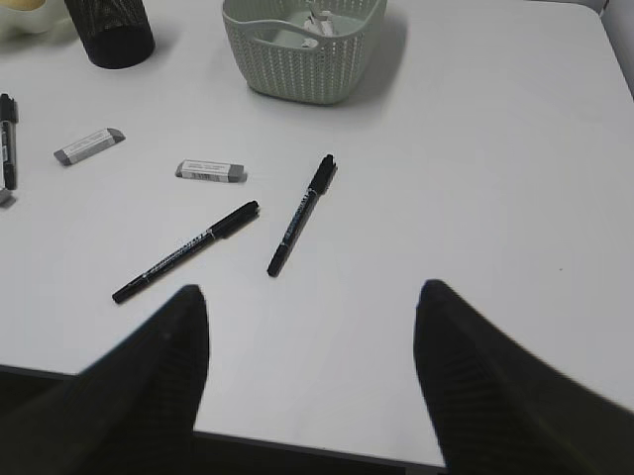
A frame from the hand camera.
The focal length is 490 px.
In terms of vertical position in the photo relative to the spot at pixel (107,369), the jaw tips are further up.
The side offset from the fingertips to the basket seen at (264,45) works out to 0.039 meters left.
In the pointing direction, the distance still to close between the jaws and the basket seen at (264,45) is 0.391 meters.
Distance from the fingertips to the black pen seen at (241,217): 0.305 meters.
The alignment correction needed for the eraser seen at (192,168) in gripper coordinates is 0.106 meters left and 0.070 meters down.
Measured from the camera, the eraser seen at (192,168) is 0.450 meters away.
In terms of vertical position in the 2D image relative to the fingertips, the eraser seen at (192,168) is further up.
